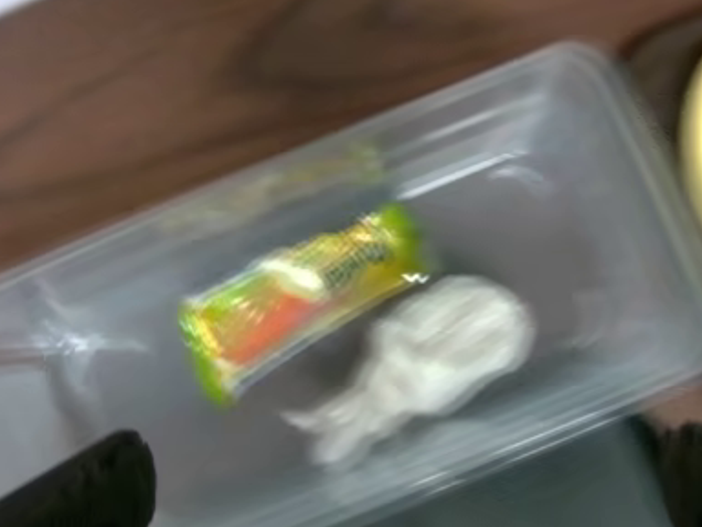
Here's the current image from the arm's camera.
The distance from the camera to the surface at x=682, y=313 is 286mm.
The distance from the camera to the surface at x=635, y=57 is 306mm.
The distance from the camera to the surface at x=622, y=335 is 291mm.
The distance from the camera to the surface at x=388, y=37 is 338mm.
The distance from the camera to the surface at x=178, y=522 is 325mm.
